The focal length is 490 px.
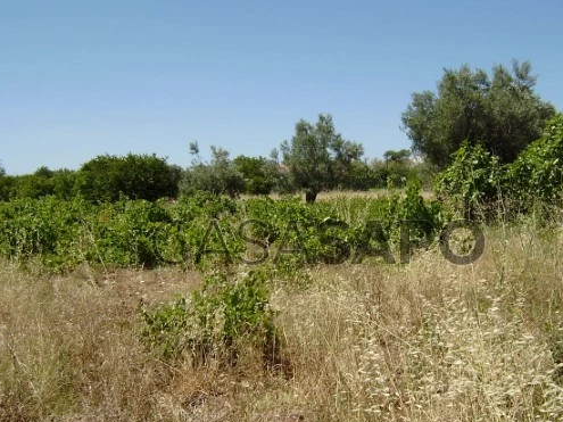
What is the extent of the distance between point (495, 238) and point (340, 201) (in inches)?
230

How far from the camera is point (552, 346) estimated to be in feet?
9.56

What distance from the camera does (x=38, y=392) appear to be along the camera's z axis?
2.95m

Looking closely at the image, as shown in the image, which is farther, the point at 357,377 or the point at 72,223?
the point at 72,223

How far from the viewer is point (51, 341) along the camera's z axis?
11.7 ft

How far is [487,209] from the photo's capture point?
885 cm

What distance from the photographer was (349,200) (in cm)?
1205

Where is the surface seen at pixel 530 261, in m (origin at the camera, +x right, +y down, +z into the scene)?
(2.50, 0.50, 4.71)

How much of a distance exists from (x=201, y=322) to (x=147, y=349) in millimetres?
438

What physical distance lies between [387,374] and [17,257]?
651 cm

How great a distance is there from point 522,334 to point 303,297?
2303mm

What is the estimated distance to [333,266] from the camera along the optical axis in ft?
21.9

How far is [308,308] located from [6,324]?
2422 mm

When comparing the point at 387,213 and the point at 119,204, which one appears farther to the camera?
the point at 119,204

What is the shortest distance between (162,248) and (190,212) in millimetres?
2449

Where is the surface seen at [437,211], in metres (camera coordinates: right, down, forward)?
(2.71, 0.00, 8.31)

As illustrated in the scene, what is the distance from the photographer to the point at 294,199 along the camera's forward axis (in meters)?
9.79

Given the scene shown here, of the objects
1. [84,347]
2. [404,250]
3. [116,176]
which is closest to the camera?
[84,347]

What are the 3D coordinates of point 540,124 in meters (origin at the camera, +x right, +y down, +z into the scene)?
(11.29, -3.76, 20.75)

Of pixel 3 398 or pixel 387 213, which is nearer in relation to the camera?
pixel 3 398

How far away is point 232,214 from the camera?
10.4 meters

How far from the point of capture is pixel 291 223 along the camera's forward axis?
766 cm

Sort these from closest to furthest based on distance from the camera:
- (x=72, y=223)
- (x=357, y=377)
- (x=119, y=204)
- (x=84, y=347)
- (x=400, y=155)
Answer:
(x=357, y=377) → (x=84, y=347) → (x=72, y=223) → (x=119, y=204) → (x=400, y=155)
